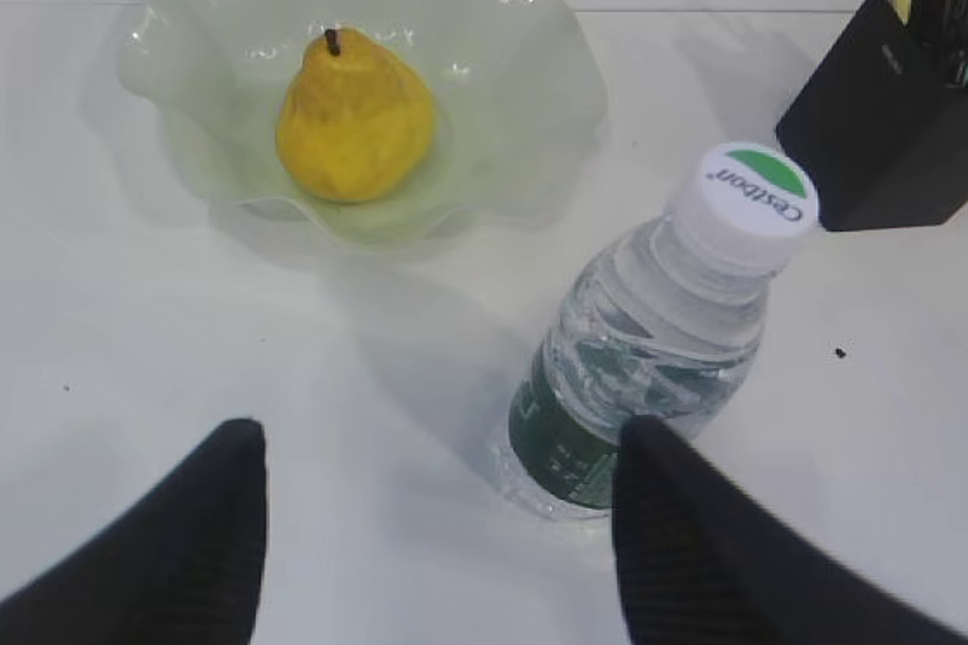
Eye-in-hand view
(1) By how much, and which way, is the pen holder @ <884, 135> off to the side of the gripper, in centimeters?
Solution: right: 20.7
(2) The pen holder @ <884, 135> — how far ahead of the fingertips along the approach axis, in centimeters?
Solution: 29.3
